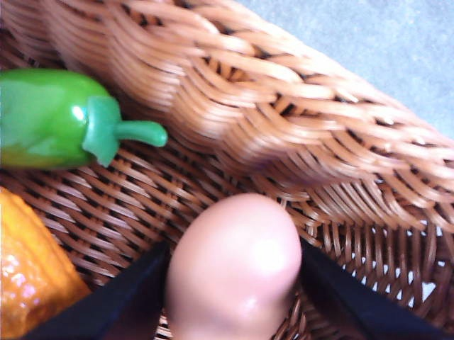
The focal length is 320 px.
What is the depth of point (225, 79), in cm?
8.5
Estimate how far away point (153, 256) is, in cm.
10.9
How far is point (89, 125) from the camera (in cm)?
9.4
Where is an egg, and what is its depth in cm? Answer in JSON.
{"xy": [235, 262], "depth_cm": 9.5}
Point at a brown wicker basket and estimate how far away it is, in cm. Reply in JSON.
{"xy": [264, 116], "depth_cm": 9.2}
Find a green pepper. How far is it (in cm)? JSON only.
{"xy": [62, 123], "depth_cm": 9.1}
